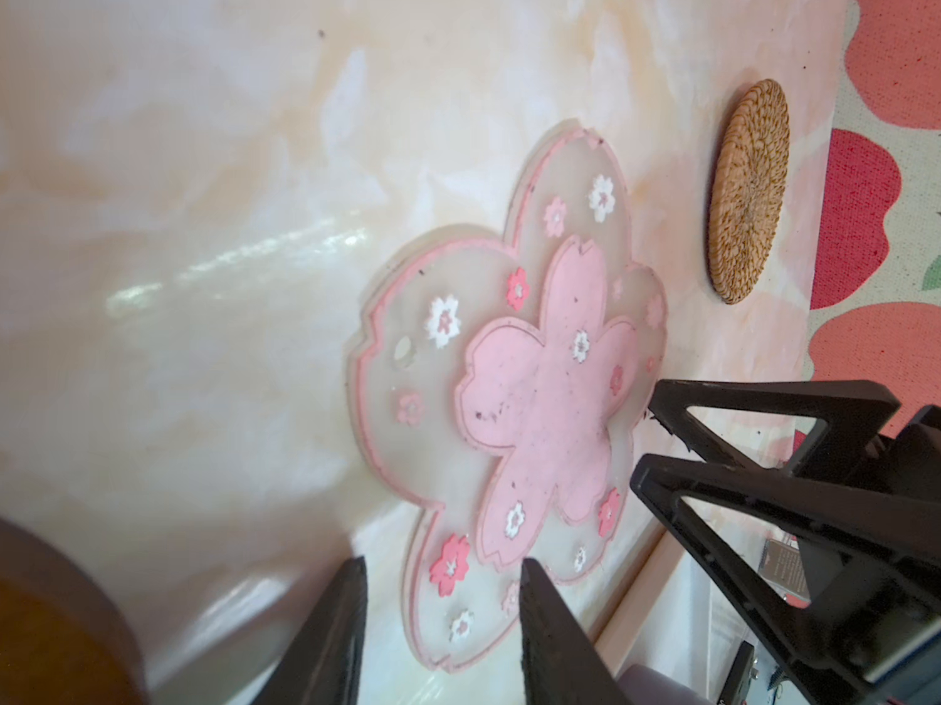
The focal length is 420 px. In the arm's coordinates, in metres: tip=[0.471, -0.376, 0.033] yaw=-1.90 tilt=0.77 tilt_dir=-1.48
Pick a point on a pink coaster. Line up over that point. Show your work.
Pink coaster: at (506, 359)
Going straight down, the gripper lands at: (406, 545)
Error right in the picture: about 0.034 m
Error up in the picture: about 0.039 m
Picture right, in the arm's axes = (cos(yaw), sin(yaw)) = (cos(-1.90), sin(-1.90)) = (-0.323, -0.946)
Picture up, in the arm's axes = (-sin(yaw), cos(yaw)) = (0.946, -0.323)
Move = error right * picture right + error up * picture up = 0.034 * (-0.323, -0.946) + 0.039 * (0.946, -0.323) = (0.026, -0.045) m
Target = tip + move = (0.471, -0.376) + (0.026, -0.045) = (0.497, -0.421) m
Distance to move = sqrt(0.026^2 + (-0.045)^2) = 0.052 m
Lined up to begin with (within 0.02 m)? 0.052 >= 0.02, so no
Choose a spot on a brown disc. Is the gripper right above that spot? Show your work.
Brown disc: at (753, 161)
Going straight down, the gripper lands at: (406, 545)
Error right in the picture: about 0.218 m
Error up in the picture: about 0.111 m
Picture right, in the arm's axes = (cos(yaw), sin(yaw)) = (cos(-1.90), sin(-1.90)) = (-0.323, -0.946)
Picture up, in the arm's axes = (-sin(yaw), cos(yaw)) = (0.946, -0.323)
Move = error right * picture right + error up * picture up = 0.218 * (-0.323, -0.946) + 0.111 * (0.946, -0.323) = (0.035, -0.242) m
Target = tip + move = (0.471, -0.376) + (0.035, -0.242) = (0.506, -0.618) m
Distance to move = sqrt(0.035^2 + (-0.242)^2) = 0.245 m
Lined up (within 0.02 m)? 0.245 >= 0.02, so no
